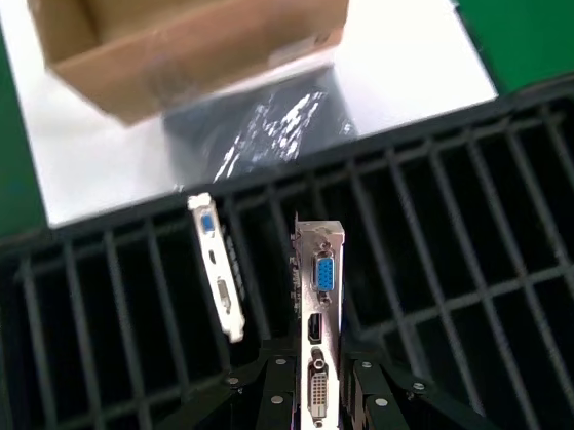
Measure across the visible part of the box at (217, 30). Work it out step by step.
True span: about 32.9 cm
Opposite edges: (37, 30), (342, 30)
Span in the image = 342 - 37 = 305 px
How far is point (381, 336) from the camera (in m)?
0.35
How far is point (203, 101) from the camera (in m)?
0.51
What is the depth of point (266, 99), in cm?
46.8
